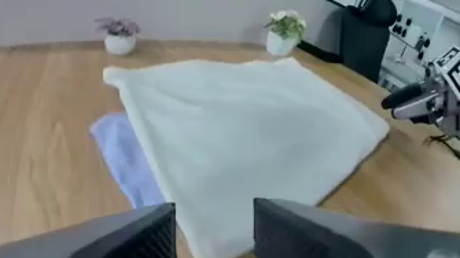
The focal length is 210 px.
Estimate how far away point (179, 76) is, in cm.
33.9
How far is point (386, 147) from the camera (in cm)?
29.1
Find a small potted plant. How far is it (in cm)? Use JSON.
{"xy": [121, 32], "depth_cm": 36.3}
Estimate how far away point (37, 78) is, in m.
0.264
